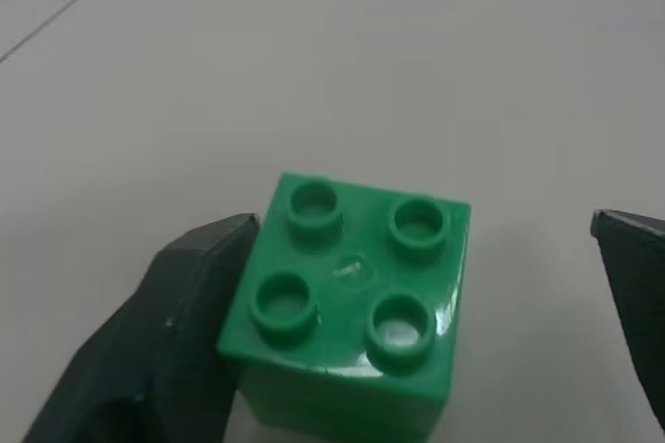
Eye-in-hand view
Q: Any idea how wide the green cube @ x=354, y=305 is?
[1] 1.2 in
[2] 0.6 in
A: 1
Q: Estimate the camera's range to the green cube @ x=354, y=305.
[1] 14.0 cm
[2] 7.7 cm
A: 2
